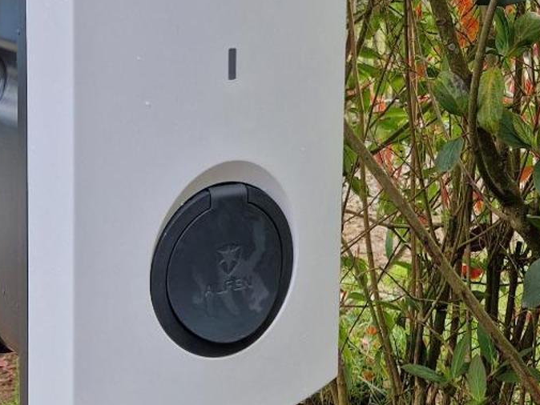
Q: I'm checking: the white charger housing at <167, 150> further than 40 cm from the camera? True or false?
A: True
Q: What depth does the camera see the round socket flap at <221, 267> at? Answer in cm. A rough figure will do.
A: Approx. 81 cm
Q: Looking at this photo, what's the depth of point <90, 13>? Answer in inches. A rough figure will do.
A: Approx. 29 in
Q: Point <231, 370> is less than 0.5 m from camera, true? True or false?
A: False
